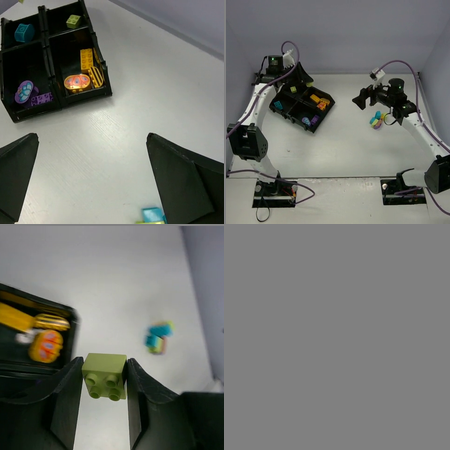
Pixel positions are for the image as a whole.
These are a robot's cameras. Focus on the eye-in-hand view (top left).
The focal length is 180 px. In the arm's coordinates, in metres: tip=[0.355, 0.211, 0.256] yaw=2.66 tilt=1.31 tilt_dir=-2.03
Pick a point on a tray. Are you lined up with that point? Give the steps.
Tray: pixel (60, 106)
Spot straight below the gripper: (107, 175)
Error right in the image ~ -0.098 m
Error up in the image ~ 0.147 m
Image right, in the arm's axes = (cos(yaw), sin(yaw)) = (cos(2.66), sin(2.66)) = (-0.886, 0.463)
Image up, in the arm's axes = (-sin(yaw), cos(yaw)) = (-0.463, -0.886)
Move = error right * image right + error up * image up = -0.098 * (-0.886, 0.463) + 0.147 * (-0.463, -0.886) = (0.019, -0.176) m
Target = tip + move = (0.355, 0.211) + (0.019, -0.176) = (0.374, 0.035) m
Distance to move = sqrt(0.019**2 + (-0.176)**2) = 0.177 m
Lined up (within 0.02 m)? 0.177 >= 0.02, so no
